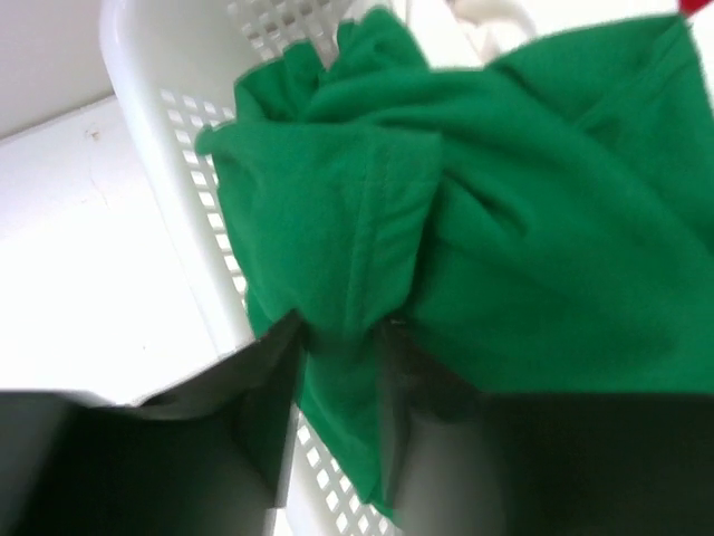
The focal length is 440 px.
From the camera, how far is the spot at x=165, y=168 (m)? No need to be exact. 0.19
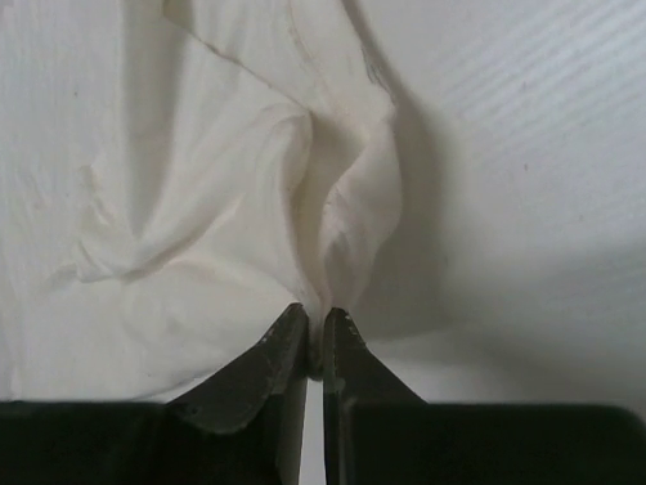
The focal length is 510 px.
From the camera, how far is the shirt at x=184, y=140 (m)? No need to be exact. 0.25
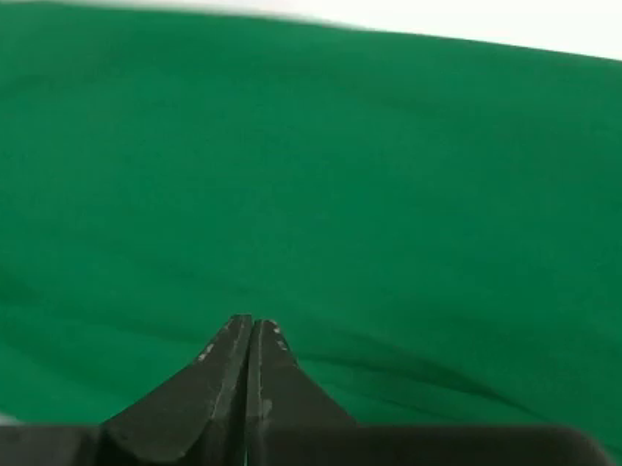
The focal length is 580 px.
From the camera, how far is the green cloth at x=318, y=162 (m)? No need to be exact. 0.23
